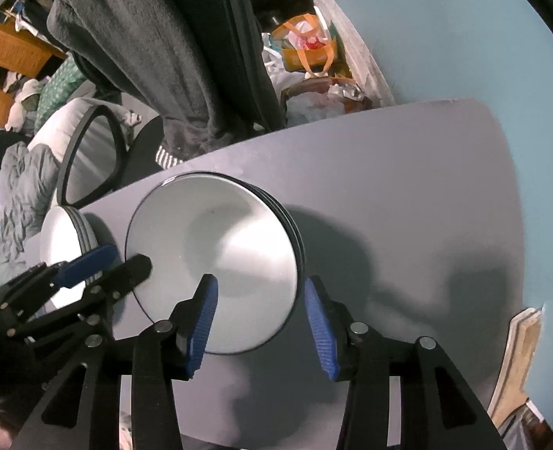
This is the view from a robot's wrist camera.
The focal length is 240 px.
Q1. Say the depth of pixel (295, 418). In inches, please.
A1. about 7.5 inches

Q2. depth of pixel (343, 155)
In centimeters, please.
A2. about 18.3 centimeters

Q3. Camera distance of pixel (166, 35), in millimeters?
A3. about 190 millimeters

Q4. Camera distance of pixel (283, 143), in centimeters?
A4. about 19.5 centimeters

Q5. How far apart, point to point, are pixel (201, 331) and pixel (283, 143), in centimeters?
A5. about 16.0 centimeters

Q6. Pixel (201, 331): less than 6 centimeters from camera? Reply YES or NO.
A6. NO

